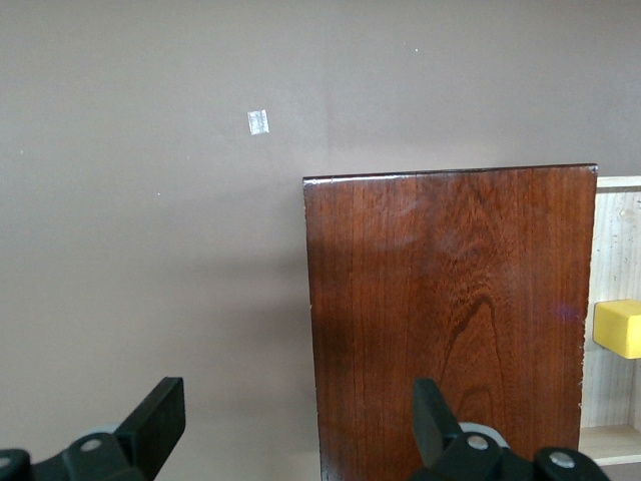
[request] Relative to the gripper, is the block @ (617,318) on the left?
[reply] No
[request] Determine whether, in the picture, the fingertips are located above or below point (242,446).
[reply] Above
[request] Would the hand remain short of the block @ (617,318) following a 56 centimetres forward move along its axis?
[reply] No
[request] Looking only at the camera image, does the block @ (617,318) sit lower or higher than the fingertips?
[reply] Higher
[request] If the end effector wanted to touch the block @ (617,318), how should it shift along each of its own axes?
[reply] Right by 33.4 centimetres, down by 4.1 centimetres and forward by 25.8 centimetres
